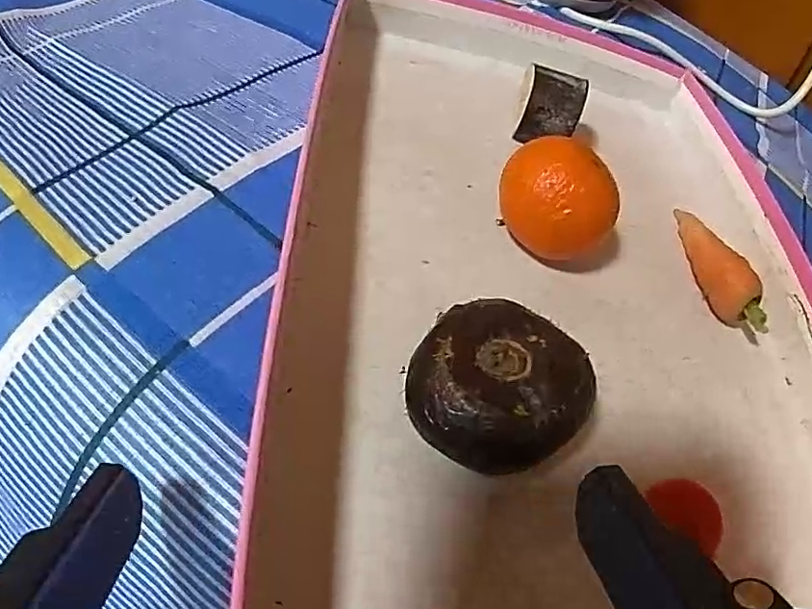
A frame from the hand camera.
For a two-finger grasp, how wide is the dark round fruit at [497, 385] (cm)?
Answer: 4.0
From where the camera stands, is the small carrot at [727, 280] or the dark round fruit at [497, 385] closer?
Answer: dark round fruit
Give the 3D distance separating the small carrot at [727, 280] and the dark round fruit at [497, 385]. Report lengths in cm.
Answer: 11.6
